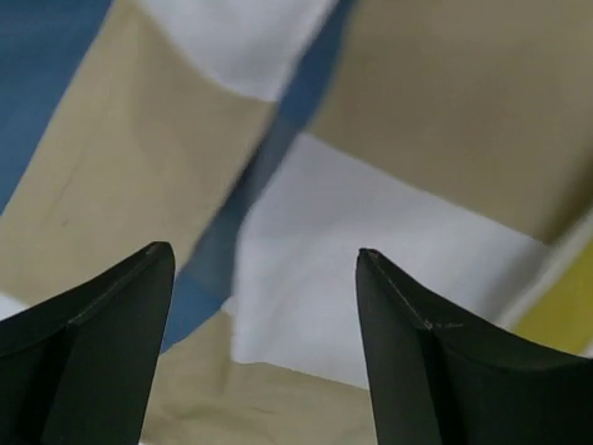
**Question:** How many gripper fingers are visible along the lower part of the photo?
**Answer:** Two

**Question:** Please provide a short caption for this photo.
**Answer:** A gripper is positioned over fabric patterned in tan, white and blue.

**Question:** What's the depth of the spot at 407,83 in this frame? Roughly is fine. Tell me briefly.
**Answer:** Looks like 248mm.

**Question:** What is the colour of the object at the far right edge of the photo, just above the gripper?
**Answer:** Yellow

